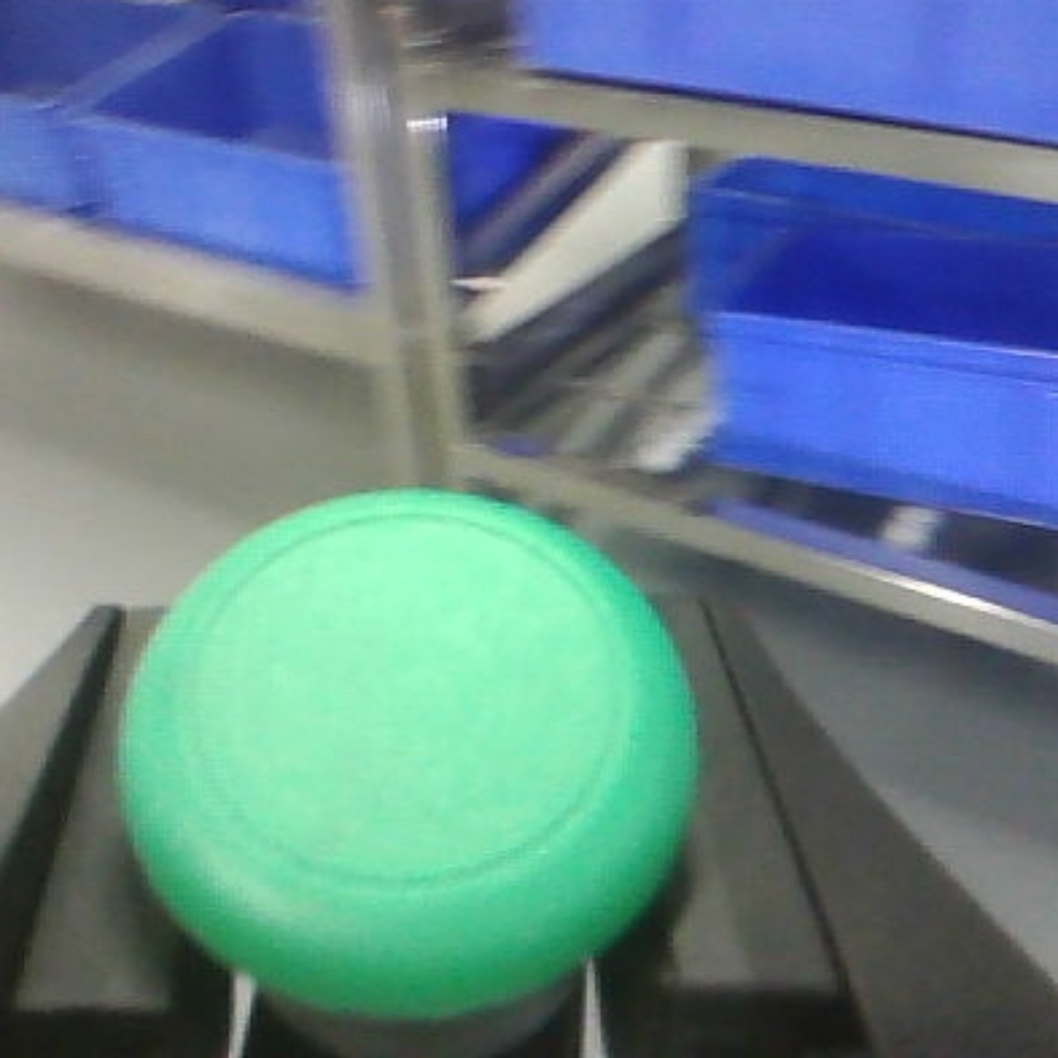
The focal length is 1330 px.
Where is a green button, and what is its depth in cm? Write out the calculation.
Position in the image: (407, 755)
Edges: (122, 753), (695, 753)
Span in the image = 695 − 122 = 573 px
True span ≈ 3.6 cm
Distance from the camera = focal length × true span ÷ span in the image = 1330 × 3.6 ÷ 573 = 8.4 cm
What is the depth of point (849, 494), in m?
1.246
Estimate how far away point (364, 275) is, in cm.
127.3
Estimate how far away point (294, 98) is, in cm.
171.8
